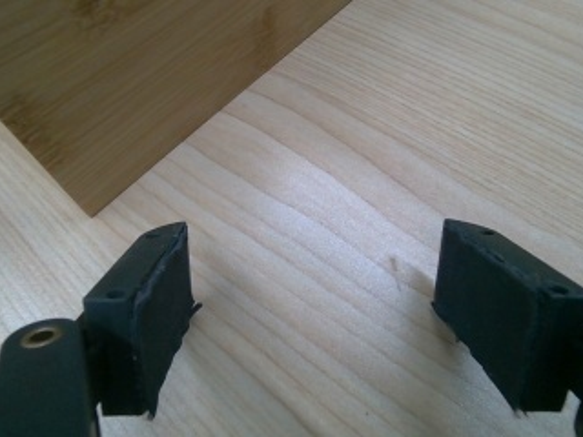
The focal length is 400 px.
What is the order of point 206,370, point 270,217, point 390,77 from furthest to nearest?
1. point 390,77
2. point 270,217
3. point 206,370

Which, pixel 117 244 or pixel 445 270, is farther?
pixel 117 244

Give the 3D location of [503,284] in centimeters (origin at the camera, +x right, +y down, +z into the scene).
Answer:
(3.7, 1.2, 7.0)

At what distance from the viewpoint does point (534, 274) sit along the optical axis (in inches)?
2.63

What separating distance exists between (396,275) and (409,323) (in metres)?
0.013

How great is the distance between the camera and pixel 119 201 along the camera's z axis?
122mm

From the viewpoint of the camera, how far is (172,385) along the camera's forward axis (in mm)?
96

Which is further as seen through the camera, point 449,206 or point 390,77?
point 390,77

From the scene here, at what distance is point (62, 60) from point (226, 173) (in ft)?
0.179

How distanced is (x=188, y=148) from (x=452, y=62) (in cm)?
10.3

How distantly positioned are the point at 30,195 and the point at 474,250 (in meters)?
0.128

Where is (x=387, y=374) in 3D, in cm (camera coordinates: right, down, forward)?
(2.3, 3.8, 9.7)

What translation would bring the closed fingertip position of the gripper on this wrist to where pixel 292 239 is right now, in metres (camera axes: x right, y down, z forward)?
(-0.005, -0.003, 0.002)

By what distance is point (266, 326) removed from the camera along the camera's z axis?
0.336 ft

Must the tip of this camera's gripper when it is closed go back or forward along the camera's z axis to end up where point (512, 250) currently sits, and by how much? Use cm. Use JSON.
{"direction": "back", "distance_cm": 3.7}

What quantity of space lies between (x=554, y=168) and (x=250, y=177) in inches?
3.77

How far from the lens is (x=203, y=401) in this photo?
94mm

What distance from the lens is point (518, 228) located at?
0.380 feet

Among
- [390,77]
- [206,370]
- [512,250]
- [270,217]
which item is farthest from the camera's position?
[390,77]

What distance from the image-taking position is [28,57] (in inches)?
3.13

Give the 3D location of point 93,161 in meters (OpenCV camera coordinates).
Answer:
(-0.055, -0.016, 0.107)

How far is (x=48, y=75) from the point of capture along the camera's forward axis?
8.5 cm

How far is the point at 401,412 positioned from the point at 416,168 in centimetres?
7.2

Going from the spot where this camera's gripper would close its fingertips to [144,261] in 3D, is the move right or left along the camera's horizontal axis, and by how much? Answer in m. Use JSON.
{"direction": "left", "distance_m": 0.033}

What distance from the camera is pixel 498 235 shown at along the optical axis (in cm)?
8.2

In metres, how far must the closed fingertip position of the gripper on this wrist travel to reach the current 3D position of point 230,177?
0.036

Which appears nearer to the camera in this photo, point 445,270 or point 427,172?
point 445,270
